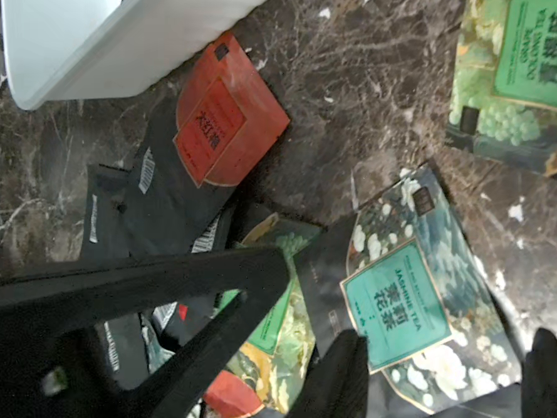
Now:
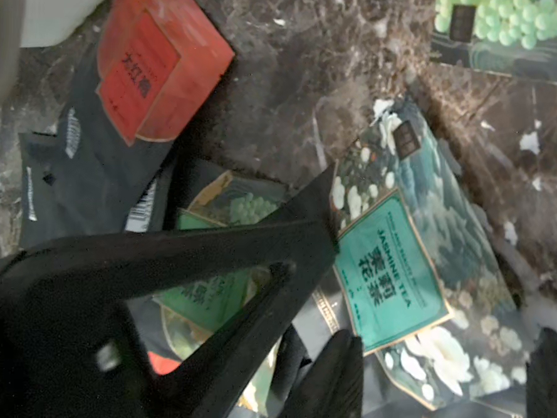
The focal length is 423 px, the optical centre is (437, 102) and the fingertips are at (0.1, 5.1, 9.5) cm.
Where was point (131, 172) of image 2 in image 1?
[197, 209]
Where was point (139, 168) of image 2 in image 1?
[205, 206]
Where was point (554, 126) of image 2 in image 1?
[533, 202]
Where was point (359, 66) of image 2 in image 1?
[390, 141]
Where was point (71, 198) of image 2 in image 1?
[140, 227]
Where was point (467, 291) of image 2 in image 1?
[467, 318]
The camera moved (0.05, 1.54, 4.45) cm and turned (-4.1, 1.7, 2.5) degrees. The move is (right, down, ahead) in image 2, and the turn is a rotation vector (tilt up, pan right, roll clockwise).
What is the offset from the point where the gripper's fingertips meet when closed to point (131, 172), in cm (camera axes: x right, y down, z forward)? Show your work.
Match in image 1: (197, 209)
Lens distortion: small
Without the rotation = (197, 209) rotated by (4.1, -1.7, -2.5) degrees = (189, 189)
Disparity in x = 189 − 131 = 58 px
Pixels from centre = 189 − 437 = -248 px
Depth = (focal length × move right − pixels from centre × move ahead) / disparity = (423 × 0.05 − (-248) × 4.45) / 58 = (21.15 − (-1103.6)) / 58 = 1124.75 / 58 = 19.4 cm
Right of the camera ≈ -14.1 cm
Down from the camera ≈ 2.9 cm
From the fingertips = (right, down, depth) − fingertips = (-14.1, 2.9, 19.4) − (0.1, 5.1, 9.5) = (-14.2, -2.2, 9.9) cm
Between the fingers? no
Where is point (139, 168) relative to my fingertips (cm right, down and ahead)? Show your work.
Match in image 1: (205, 206)
Lens distortion: small
Without the rotation = (205, 206) rotated by (4.1, -1.7, -2.5) degrees = (196, 186)
Disparity in x = 196 − 139 = 57 px
Pixels from centre = 196 − 437 = -241 px
Depth = (focal length × move right − pixels from centre × move ahead) / disparity = (423 × 0.05 − (-241) × 4.45) / 57 = (21.15 − (-1072.45)) / 57 = 1093.6 / 57 = 19.2 cm
Right of the camera ≈ -13.6 cm
Down from the camera ≈ 2.8 cm
From the fingertips = (right, down, depth) − fingertips = (-13.6, 2.8, 19.2) − (0.1, 5.1, 9.5) = (-13.7, -2.3, 9.7) cm
Between the fingers? no
